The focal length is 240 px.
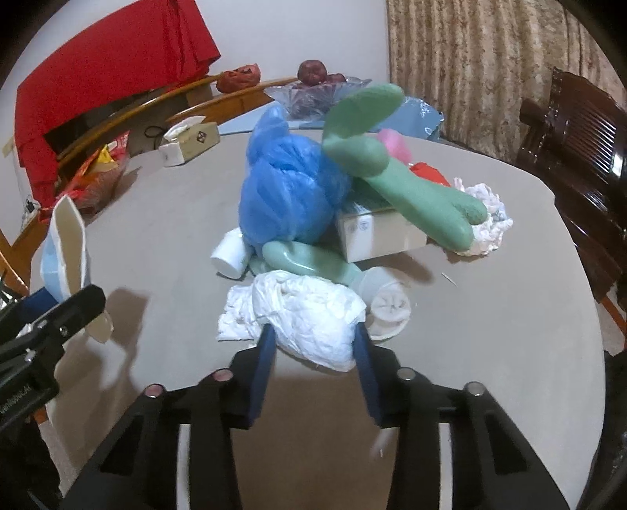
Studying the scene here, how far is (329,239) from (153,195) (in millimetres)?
358

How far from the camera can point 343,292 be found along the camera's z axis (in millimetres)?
120

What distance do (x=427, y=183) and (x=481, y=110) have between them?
6.851 ft

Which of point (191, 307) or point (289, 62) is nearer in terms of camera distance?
point (191, 307)

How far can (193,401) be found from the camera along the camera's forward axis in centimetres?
6.1

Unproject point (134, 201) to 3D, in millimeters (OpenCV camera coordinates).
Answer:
(-334, -123, 343)

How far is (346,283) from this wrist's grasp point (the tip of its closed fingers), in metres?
0.03

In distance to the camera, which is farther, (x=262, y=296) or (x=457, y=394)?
(x=262, y=296)

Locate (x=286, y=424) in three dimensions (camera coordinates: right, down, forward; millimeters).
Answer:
(-14, 82, 107)

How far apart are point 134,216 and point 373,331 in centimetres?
37.6

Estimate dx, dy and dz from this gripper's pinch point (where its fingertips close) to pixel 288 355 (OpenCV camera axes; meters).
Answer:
(-0.016, 0.015, 0.006)

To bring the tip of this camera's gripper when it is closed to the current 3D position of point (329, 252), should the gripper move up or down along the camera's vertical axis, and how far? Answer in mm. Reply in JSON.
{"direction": "up", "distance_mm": 45}

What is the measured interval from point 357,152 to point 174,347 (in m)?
0.16

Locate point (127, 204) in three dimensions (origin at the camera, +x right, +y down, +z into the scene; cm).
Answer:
(-34.8, -11.6, 33.9)

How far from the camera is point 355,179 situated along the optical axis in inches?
5.08

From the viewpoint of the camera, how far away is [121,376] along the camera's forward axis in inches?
4.99

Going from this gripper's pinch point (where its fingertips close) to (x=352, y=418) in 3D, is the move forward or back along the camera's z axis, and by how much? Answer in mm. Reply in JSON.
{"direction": "back", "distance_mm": 23}

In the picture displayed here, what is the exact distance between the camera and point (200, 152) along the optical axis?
0.43m

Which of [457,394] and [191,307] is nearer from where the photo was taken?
[457,394]

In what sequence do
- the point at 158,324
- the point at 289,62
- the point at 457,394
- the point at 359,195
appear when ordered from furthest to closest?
the point at 289,62, the point at 158,324, the point at 359,195, the point at 457,394

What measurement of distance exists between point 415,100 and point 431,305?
0.84 m

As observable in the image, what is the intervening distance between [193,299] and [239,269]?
0.158 ft

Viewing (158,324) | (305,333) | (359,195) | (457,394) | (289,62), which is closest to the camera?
(457,394)

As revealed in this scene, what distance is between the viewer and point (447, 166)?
27.0 cm

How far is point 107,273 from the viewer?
0.21 metres

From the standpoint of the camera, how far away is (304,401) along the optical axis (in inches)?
4.52

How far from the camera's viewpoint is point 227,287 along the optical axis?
0.576 ft
